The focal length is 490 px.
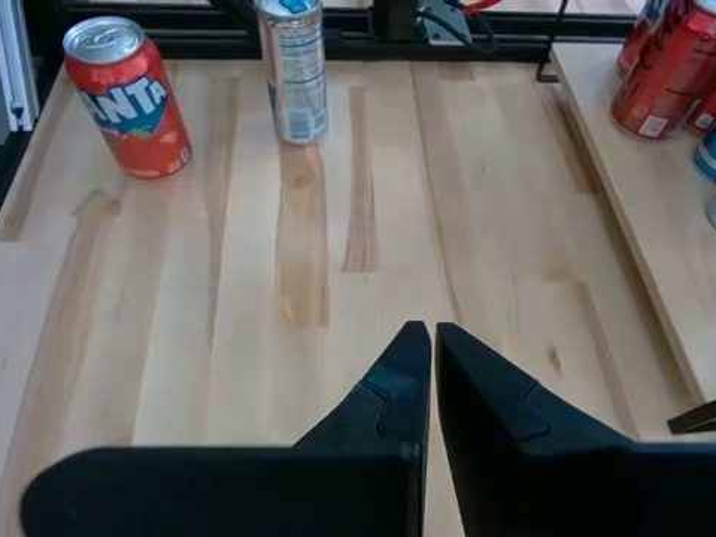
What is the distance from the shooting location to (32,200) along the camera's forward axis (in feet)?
1.428

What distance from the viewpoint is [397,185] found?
1.489 feet

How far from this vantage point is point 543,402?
0.220 ft

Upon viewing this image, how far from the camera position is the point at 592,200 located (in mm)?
448

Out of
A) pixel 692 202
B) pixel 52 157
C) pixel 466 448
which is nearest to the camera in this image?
pixel 466 448

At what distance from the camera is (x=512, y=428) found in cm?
6.0

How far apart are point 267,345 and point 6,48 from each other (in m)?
0.373

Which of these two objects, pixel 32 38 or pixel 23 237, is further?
pixel 32 38

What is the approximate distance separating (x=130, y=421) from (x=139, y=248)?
143 mm

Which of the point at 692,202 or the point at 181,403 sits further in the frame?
the point at 692,202

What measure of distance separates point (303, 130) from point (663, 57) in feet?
1.024

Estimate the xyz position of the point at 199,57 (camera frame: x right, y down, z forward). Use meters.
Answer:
(-0.174, -0.233, 0.542)

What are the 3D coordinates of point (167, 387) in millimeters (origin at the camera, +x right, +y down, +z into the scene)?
(-133, 83, 351)

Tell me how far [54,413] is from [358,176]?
300mm

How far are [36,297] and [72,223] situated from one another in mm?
71

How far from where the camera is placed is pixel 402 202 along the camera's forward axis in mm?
443

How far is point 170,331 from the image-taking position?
37.4 centimetres

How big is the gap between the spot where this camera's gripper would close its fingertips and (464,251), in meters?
0.318

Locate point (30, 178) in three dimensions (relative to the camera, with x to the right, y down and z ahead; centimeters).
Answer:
(-29.0, -8.0, 44.9)

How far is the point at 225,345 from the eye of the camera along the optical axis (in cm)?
36.8

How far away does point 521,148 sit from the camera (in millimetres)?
483

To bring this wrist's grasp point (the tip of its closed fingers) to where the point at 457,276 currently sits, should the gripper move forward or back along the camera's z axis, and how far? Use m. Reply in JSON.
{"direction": "forward", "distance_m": 0.294}

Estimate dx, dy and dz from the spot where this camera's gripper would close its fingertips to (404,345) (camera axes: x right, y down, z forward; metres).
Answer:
(-0.010, -0.003, -0.017)

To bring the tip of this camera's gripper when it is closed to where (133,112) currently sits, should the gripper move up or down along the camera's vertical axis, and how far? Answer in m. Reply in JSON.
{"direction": "up", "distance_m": 0.137}

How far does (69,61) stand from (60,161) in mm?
132

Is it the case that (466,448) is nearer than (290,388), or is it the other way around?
(466,448)

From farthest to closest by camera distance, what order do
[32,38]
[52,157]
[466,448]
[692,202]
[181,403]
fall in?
[32,38] > [52,157] > [692,202] > [181,403] > [466,448]
